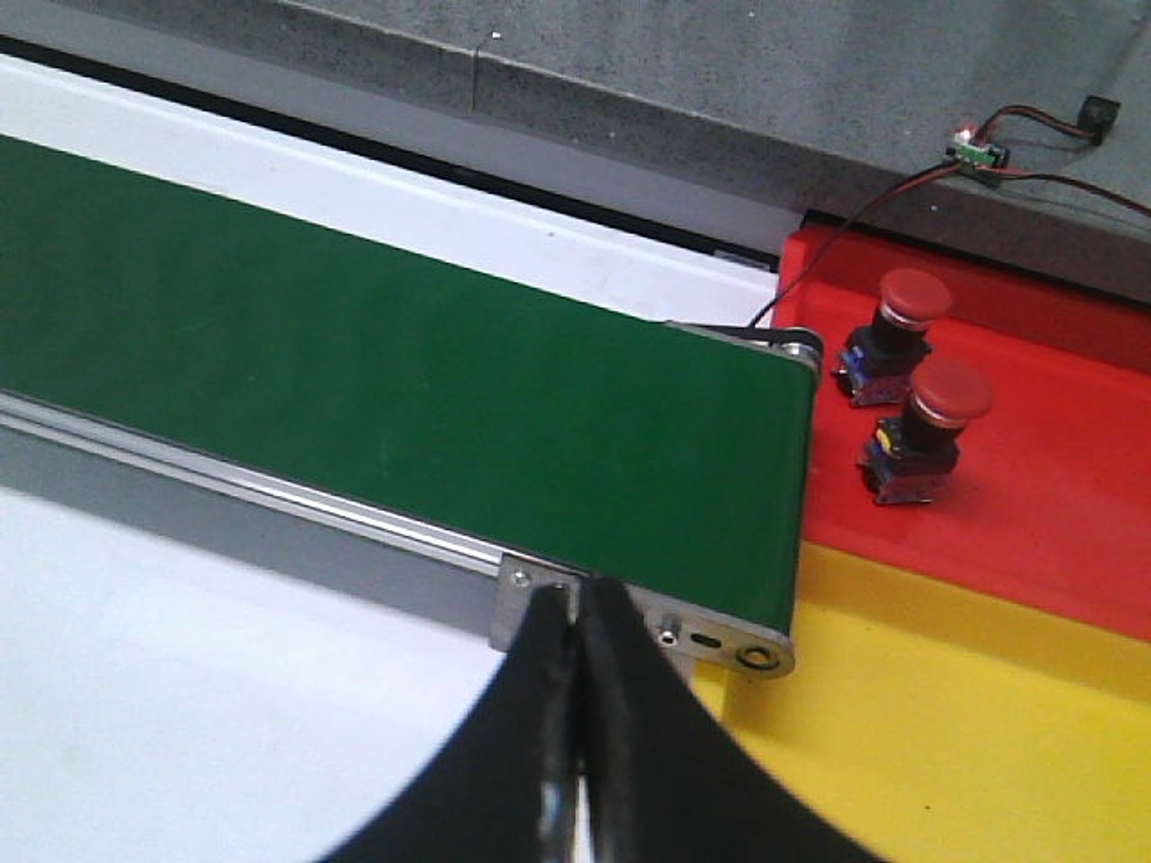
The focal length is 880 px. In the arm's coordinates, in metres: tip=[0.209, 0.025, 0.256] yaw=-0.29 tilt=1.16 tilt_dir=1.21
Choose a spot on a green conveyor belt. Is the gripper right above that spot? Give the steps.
Green conveyor belt: pixel (581, 435)
Going straight down, the gripper lands: below the picture
Gap right in the picture: about 0.024 m
Gap up in the picture: about 0.198 m
Picture right, in the arm's axes = (cos(yaw), sin(yaw)) = (cos(-0.29), sin(-0.29)) = (0.958, -0.286)
Picture up, in the arm's axes = (-sin(yaw), cos(yaw)) = (0.286, 0.958)
Move = gap right * picture right + gap up * picture up = 0.024 * (0.958, -0.286) + 0.198 * (0.286, 0.958) = (0.080, 0.183) m
New position = tip + move = (0.209, 0.025) + (0.080, 0.183) = (0.289, 0.208) m
Distance to move = sqrt(0.080^2 + 0.183^2) = 0.200 m
Lined up (within 0.02 m)? 0.200 >= 0.02, so no
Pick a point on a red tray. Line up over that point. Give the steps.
Red tray: pixel (1040, 520)
Going straight down, the gripper lands: below the picture
Gap right in the picture: about 0.278 m
Gap up in the picture: about 0.232 m
Picture right, in the arm's axes = (cos(yaw), sin(yaw)) = (cos(-0.29), sin(-0.29)) = (0.958, -0.286)
Picture up, in the arm's axes = (-sin(yaw), cos(yaw)) = (0.286, 0.958)
Move = gap right * picture right + gap up * picture up = 0.278 * (0.958, -0.286) + 0.232 * (0.286, 0.958) = (0.333, 0.143) m
New position = tip + move = (0.209, 0.025) + (0.333, 0.143) = (0.542, 0.168) m
Distance to move = sqrt(0.333^2 + 0.143^2) = 0.362 m
Lined up before the move (within 0.02 m)? 0.362 >= 0.02, so no
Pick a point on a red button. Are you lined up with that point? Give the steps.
Red button: pixel (948, 387)
Going straight down, the gripper lands: below the picture
Gap right in the picture: about 0.197 m
Gap up in the picture: about 0.243 m
Picture right, in the arm's axes = (cos(yaw), sin(yaw)) = (cos(-0.29), sin(-0.29)) = (0.958, -0.286)
Picture up, in the arm's axes = (-sin(yaw), cos(yaw)) = (0.286, 0.958)
Move = gap right * picture right + gap up * picture up = 0.197 * (0.958, -0.286) + 0.243 * (0.286, 0.958) = (0.258, 0.176) m
New position = tip + move = (0.209, 0.025) + (0.258, 0.176) = (0.467, 0.201) m
Distance to move = sqrt(0.258^2 + 0.176^2) = 0.312 m
Lined up (within 0.02 m)? 0.312 >= 0.02, so no
